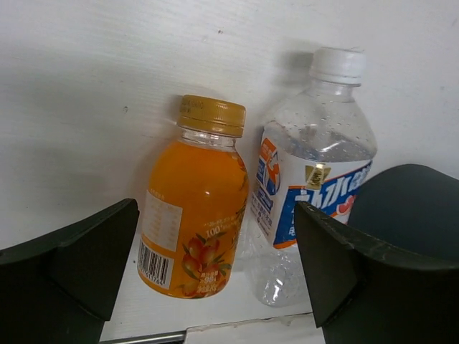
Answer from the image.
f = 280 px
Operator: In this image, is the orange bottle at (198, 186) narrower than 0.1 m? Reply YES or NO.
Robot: YES.
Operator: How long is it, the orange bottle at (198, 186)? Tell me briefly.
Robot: around 0.114 m
